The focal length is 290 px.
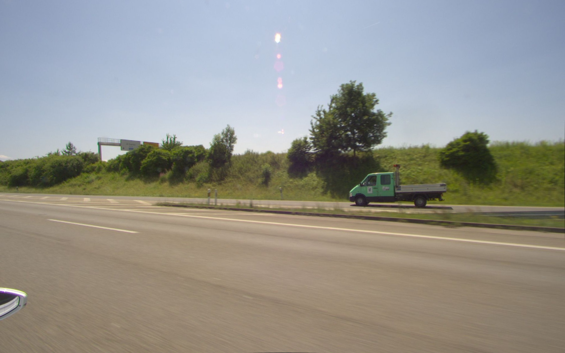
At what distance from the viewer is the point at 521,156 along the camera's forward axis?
23526 mm

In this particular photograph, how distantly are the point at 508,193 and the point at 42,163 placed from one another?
7034 centimetres

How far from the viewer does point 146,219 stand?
1161 cm

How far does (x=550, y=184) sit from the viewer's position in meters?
20.6

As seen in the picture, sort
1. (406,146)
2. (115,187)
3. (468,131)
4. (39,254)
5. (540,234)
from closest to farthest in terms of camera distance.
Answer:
(39,254) → (540,234) → (468,131) → (406,146) → (115,187)

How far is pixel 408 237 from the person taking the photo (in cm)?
796

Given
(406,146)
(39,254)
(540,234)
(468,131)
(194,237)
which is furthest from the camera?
(406,146)

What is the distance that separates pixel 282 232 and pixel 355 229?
244 cm

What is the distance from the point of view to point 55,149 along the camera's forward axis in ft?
210

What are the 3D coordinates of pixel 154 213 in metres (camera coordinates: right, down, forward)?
(-6.17, 1.46, 13.90)

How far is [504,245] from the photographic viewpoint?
698 cm

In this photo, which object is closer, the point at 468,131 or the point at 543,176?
the point at 543,176

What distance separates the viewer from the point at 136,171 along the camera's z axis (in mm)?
47284

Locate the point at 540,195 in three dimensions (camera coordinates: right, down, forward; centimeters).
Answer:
(1781, 89, 1996)

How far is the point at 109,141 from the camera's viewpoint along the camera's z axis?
69.1 meters

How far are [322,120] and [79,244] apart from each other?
2557 cm

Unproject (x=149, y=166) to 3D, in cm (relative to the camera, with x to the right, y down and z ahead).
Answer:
(-2028, -233, 4395)

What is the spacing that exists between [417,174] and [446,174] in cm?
224

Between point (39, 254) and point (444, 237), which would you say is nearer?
point (39, 254)

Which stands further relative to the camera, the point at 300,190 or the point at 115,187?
the point at 115,187

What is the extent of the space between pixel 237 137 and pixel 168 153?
39.3 ft

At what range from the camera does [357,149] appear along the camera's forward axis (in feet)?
95.9

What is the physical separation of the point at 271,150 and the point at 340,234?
31.0 meters
